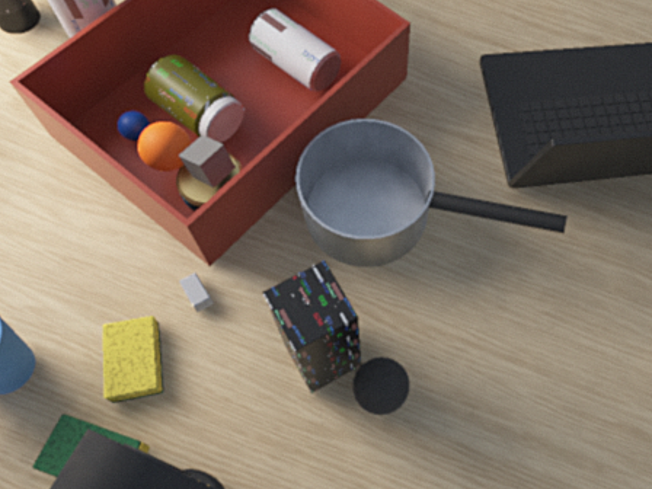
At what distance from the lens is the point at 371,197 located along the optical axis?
3.101 ft

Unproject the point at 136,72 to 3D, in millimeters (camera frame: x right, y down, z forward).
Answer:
(-265, -249, 1048)

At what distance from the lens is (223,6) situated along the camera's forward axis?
43.11 inches

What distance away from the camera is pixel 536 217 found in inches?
31.16

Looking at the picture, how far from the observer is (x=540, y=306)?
869 millimetres

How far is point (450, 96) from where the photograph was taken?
3.316 feet

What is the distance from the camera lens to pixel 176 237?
92.8cm

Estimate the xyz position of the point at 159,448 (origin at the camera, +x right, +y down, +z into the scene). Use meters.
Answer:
(-0.183, 0.231, 0.835)

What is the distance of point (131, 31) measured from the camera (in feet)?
3.25

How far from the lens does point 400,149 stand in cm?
91.7

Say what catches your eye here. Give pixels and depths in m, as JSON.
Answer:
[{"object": "jar", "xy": [194, 98], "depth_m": 0.941}, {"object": "pot", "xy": [383, 194], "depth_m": 0.946}, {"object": "sponge", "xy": [131, 360], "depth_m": 0.854}, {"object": "laptop", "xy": [613, 104], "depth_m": 0.976}]

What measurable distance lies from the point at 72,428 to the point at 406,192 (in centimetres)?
48.6
